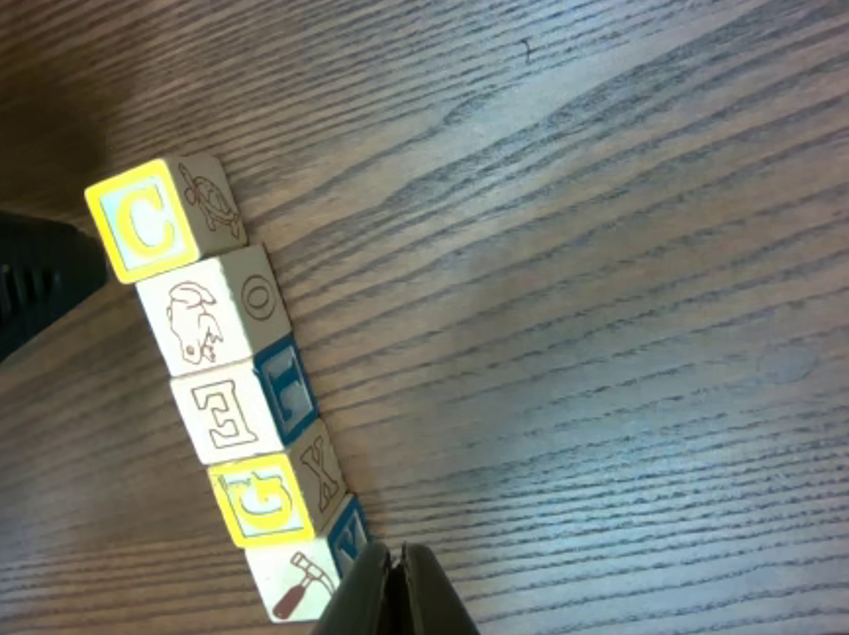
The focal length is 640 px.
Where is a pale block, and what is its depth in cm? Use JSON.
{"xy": [212, 300], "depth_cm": 18.2}
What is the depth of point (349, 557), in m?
0.209
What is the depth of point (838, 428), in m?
0.177
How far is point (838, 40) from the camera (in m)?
0.153
